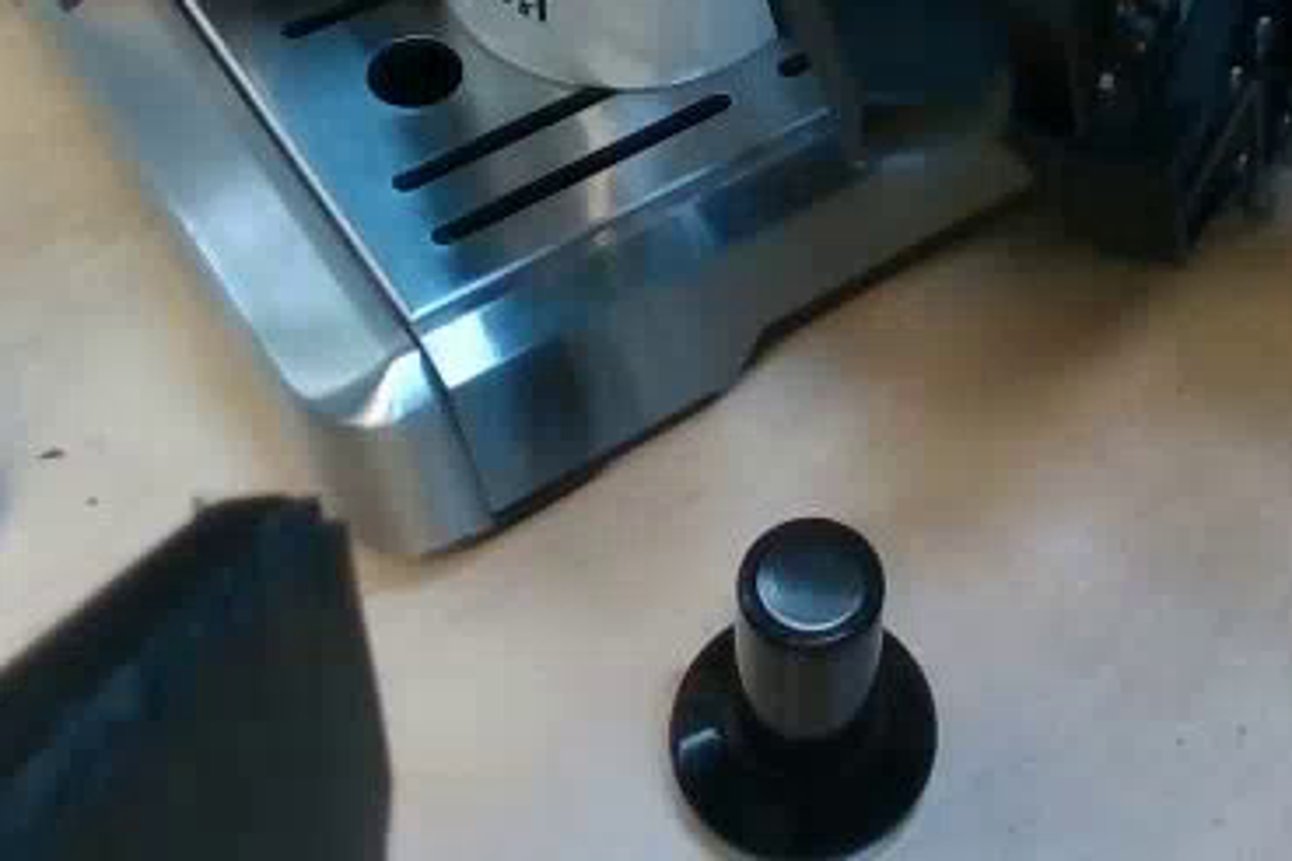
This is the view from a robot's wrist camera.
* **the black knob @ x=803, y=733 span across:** 5 centimeters
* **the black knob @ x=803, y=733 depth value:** 37 centimeters
